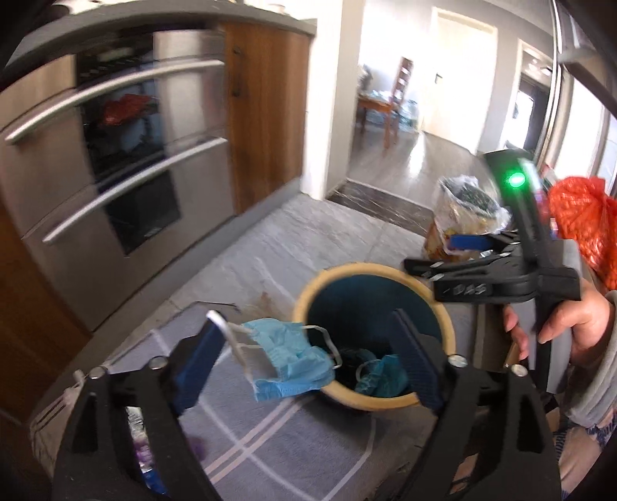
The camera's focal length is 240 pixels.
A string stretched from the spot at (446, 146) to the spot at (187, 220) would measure 303.4 cm.
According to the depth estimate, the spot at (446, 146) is 239.1 cm from the camera.
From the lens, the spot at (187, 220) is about 59.1 cm away.
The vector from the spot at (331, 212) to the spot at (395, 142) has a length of 162.5 cm.
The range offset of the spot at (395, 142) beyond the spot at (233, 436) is 184.9 cm.
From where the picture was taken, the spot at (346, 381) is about 43.5 cm away.
